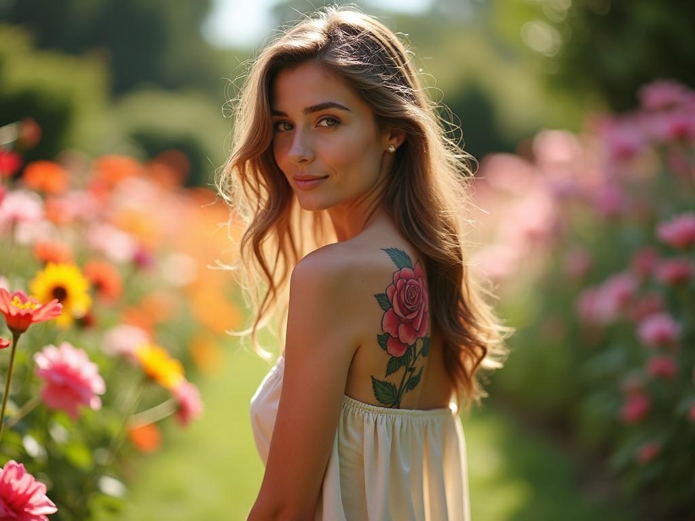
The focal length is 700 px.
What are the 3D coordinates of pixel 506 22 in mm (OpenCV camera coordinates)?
(1634, -2442, 7152)

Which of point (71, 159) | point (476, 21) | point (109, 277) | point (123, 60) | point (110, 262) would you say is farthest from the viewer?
point (476, 21)

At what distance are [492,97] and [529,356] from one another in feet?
38.1

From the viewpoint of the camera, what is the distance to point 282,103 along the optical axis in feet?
5.79

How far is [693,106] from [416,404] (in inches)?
118

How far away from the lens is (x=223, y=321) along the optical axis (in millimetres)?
5359

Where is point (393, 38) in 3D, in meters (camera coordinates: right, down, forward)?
(0.13, -0.60, 1.88)

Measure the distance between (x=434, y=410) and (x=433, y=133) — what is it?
75cm

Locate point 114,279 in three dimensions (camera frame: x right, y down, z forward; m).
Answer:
(-0.99, 0.08, 2.97)

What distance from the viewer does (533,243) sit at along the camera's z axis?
5223 mm

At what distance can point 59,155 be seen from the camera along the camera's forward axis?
21.6ft

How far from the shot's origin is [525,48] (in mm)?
7348

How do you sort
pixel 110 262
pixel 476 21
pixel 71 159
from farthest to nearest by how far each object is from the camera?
pixel 476 21 → pixel 71 159 → pixel 110 262

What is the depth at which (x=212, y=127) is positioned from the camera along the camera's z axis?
1588cm

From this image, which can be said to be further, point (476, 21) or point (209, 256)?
point (476, 21)

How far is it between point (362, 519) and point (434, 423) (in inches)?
13.6

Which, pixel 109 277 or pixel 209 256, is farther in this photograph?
pixel 209 256

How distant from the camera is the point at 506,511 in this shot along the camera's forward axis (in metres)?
3.79

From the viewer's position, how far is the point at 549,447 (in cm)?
476

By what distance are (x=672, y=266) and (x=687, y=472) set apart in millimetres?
973

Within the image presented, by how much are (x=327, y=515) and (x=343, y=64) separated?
105 centimetres

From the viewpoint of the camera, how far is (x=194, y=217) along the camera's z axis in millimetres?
7406

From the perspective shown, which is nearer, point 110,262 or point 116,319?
point 116,319
